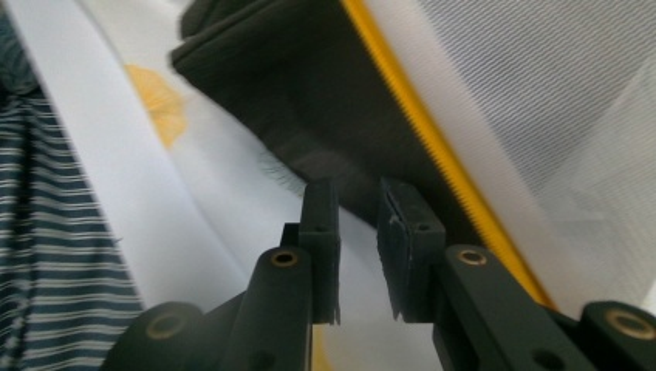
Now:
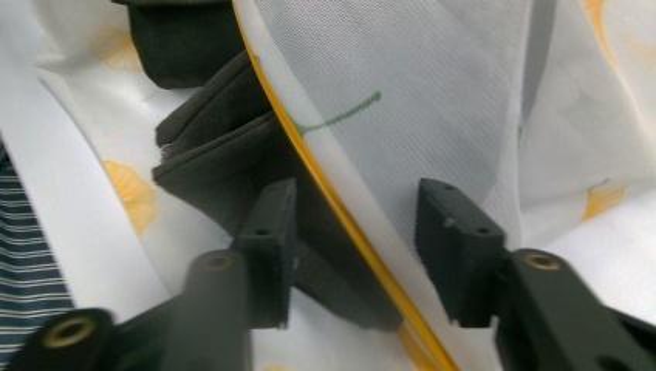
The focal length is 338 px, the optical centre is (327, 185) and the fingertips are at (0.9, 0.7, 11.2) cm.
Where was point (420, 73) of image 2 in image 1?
out of view
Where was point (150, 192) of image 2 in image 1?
[178, 102]
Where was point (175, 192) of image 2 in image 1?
[198, 84]
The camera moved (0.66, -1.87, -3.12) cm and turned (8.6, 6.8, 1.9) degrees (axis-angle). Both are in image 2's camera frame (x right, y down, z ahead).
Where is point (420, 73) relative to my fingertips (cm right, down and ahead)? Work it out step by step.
Same point in image 1: out of view, so can't triangulate
Depth ≈ 11.2 cm
Right of the camera = (x - centre x) × depth / focal length = (420 - 327) × 11.2 / 338 = 3.1 cm
Down from the camera = (y - centre y) × depth / focal length = (73 - 185) × 11.2 / 338 = -3.7 cm
From the fingertips = (right, down, depth) - fingertips = (3.1, -3.7, 11.2) - (0.9, 0.7, 11.2) = (2.2, -4.4, 0.0) cm
Between the fingers? no
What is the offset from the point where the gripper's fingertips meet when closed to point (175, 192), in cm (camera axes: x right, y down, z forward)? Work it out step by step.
Same point in image 1: (198, 84)
Lens distortion: small
Without the rotation = (198, 84) rotated by (-8.6, -6.8, -1.9) degrees = (152, 138)
Parallax in y = 138 - 192 = -54 px
Pixels from centre = 138 - 185 = -47 px
Depth = (focal length × move down - pixels from centre × move ahead) / parallax = (338 × (-1.87) - (-47) × (-3.12)) / (-54) = (-632.06 - 146.64) / (-54) = -778.7 / (-54) = 14.4 cm
Right of the camera = (x - centre x) × depth / focal length = (175 - 327) × 14.4 / 338 = -6.5 cm
Down from the camera = (y - centre y) × depth / focal length = (192 - 185) × 14.4 / 338 = 0.3 cm
From the fingertips = (right, down, depth) - fingertips = (-6.5, 0.3, 14.4) - (0.9, 0.7, 11.2) = (-7.4, -0.4, 3.2) cm
Between the fingers? no
